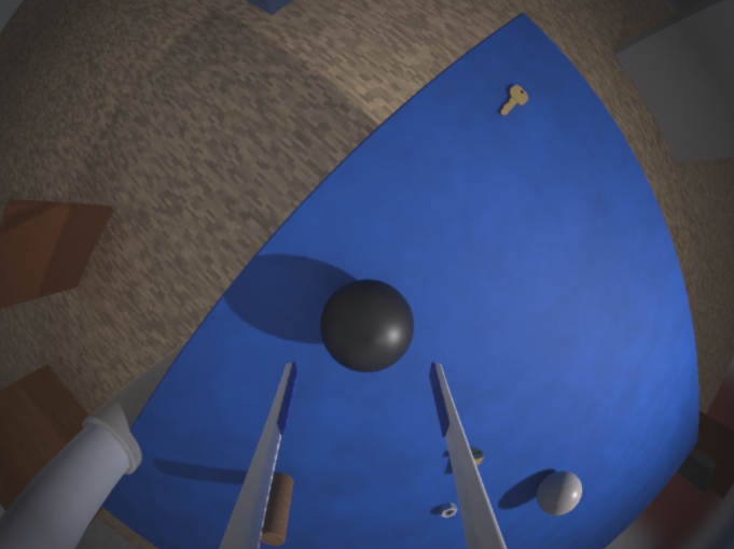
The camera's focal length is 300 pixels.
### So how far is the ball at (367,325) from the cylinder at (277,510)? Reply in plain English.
They're about 8.2 inches apart.

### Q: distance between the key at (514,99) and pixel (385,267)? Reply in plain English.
That's roughly 8.1 inches.

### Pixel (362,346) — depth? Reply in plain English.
About 6.9 inches.

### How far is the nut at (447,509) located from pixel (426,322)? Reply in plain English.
approx 10.0 inches

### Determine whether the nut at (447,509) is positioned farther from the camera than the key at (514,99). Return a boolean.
true

